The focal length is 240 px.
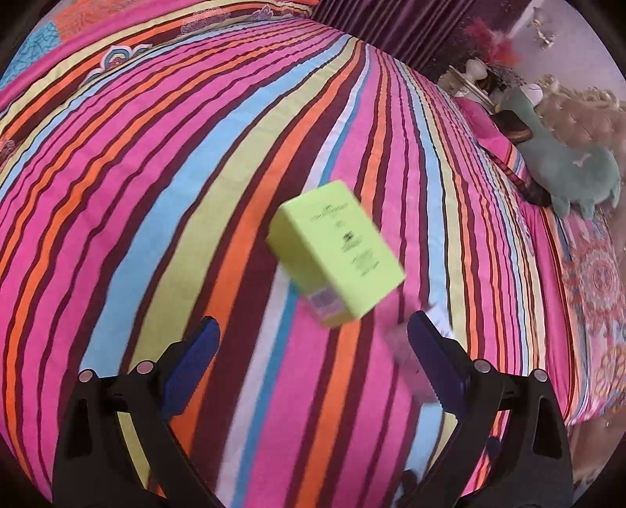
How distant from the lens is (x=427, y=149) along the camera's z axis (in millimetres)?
381

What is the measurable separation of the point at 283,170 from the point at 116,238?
6.52 inches

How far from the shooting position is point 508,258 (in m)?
0.355

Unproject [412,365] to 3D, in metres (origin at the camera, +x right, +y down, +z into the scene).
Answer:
(0.084, 0.095, 0.177)

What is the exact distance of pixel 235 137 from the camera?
0.732 ft

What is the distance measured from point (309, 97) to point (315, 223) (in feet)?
0.874

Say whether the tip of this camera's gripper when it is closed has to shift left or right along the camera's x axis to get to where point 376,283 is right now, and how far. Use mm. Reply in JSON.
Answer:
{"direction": "right", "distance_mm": 41}

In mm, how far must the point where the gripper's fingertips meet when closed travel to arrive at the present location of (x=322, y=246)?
43

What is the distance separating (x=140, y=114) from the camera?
0.191m

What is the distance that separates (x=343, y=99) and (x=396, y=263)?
32.7 cm

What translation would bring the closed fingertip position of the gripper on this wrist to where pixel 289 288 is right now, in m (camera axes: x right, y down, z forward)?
(-0.017, -0.009, 0.048)

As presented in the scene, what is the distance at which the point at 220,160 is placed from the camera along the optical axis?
205 millimetres

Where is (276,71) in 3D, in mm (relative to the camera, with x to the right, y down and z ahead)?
(-62, -313, 321)

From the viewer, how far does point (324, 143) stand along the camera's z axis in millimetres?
266

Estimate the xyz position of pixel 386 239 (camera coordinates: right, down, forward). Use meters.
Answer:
(0.075, -0.015, 0.237)

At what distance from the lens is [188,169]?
18.9cm

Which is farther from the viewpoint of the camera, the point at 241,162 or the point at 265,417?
the point at 241,162

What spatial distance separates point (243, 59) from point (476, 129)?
81.9 centimetres

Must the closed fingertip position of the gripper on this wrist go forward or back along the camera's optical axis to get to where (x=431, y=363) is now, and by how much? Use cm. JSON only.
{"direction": "back", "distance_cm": 5.2}

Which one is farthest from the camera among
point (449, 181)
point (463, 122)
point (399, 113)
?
point (463, 122)

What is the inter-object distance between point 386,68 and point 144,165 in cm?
81.7

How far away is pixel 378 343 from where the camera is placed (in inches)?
7.32

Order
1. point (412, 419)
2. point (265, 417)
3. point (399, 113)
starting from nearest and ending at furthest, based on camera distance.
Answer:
point (265, 417) → point (412, 419) → point (399, 113)

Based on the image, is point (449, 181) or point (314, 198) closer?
point (314, 198)

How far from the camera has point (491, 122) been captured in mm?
684

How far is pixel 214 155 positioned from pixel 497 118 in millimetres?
1211
